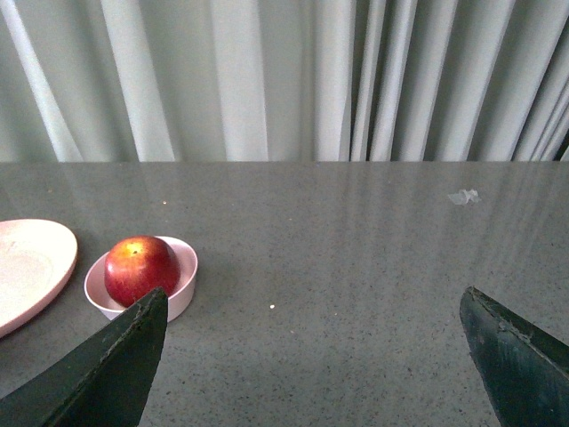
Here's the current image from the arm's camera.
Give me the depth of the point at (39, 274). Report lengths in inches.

17.3 in

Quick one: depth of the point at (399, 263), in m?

0.454 m

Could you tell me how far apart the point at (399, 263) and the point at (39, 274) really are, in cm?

45.5 cm

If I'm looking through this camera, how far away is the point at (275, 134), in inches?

27.1 in

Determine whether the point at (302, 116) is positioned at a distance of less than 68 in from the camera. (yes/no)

yes

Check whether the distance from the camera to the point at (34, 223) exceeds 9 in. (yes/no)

yes

